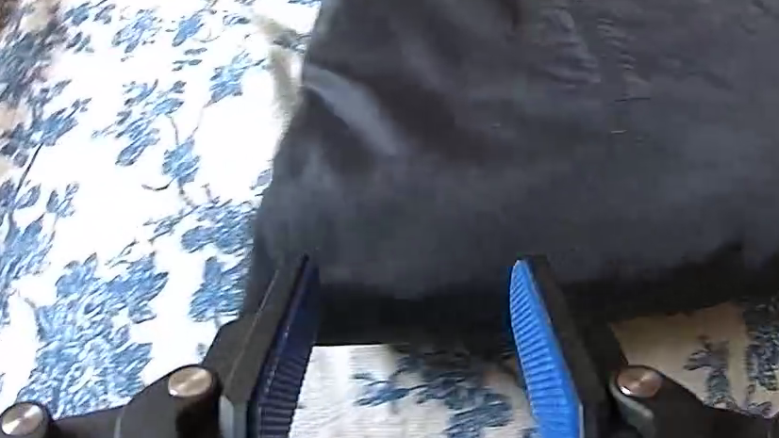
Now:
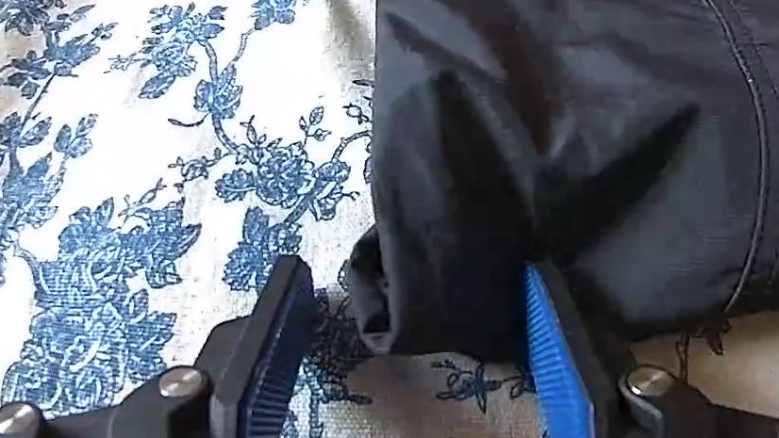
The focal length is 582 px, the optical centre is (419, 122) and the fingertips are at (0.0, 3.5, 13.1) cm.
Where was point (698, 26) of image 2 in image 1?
[582, 88]
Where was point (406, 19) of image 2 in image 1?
[327, 99]
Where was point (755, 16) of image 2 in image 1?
[638, 73]
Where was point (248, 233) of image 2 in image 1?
[207, 277]
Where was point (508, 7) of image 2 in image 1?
[409, 86]
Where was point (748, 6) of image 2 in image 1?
[633, 63]
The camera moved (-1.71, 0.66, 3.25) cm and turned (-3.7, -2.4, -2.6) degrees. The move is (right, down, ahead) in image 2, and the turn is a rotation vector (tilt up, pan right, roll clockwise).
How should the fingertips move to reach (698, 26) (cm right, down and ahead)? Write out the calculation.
In image 1: (582, 88)
Lens distortion: too large to triangulate
Depth by eye ≈ 14.4 cm
Right of the camera ≈ 7.6 cm
Down from the camera ≈ -2.6 cm
From the fingertips = (right, down, depth) - fingertips = (7.6, -2.6, 14.4) - (0.0, 3.5, 13.1) = (7.6, -6.1, 1.3) cm
If I closed now, would that point be between the fingertips? no
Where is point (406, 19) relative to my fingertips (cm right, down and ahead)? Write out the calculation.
In image 1: (327, 99)
Lens distortion: small
Without the rotation = (327, 99) rotated by (3.7, 2.4, 2.6) degrees = (353, 58)
Disparity in x = 353 - 406 = -53 px
Pixels from centre = 353 - 419 = -66 px
Depth = (focal length × move right - pixels from centre × move ahead) / disparity = (582 × (-1.71) - (-66) × 3.25) / (-53) = (-995.22 - (-214.5)) / (-53) = -780.72 / (-53) = 14.7 cm
Right of the camera = (x - centre x) × depth / focal length = (406 - 419) × 14.7 / 582 = -0.3 cm
Down from the camera = (y - centre y) × depth / focal length = (19 - 122) × 14.7 / 582 = -2.6 cm
From the fingertips = (right, down, depth) - fingertips = (-0.3, -2.6, 14.7) - (0.0, 3.5, 13.1) = (-0.3, -6.1, 1.6) cm
If I closed now, would that point be between the fingertips? no
